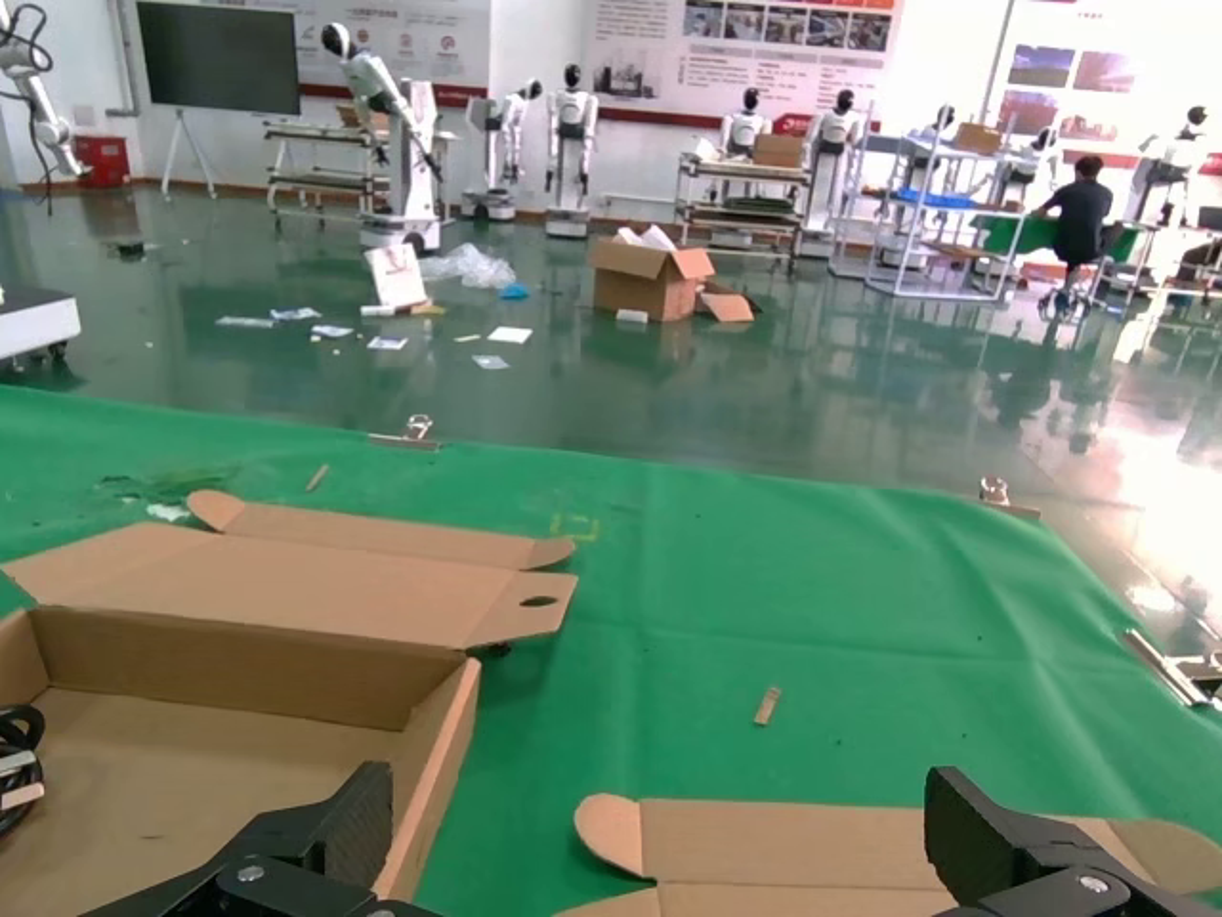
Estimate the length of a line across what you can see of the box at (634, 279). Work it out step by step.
Physical size: about 55.5 cm
Opposite edges: (596, 275), (695, 286)
Size in the image = sqrt((695 - 596)^2 + (286 - 275)^2) = 100 px
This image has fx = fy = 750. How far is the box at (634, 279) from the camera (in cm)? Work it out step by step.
Distance from the camera = focal length * physical size / size in the image = 750 * 55.5 / 100 = 416.2 cm
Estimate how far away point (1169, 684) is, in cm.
48.9
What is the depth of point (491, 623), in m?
0.421
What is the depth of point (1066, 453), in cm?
315.1
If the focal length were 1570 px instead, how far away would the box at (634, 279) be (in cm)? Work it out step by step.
Distance from the camera = focal length * physical size / size in the image = 1570 * 55.5 / 100 = 871.4 cm
